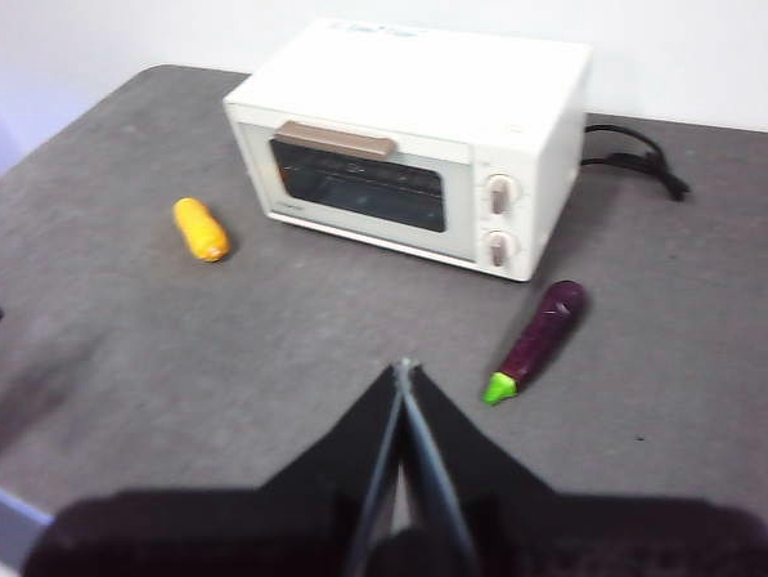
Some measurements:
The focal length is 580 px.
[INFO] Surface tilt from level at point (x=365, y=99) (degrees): 1°
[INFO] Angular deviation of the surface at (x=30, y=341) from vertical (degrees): 90°
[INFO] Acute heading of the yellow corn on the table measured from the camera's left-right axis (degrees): 56°
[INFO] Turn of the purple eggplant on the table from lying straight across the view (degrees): 52°
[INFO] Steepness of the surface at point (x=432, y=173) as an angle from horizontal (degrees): 86°
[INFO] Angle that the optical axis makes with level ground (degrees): 48°
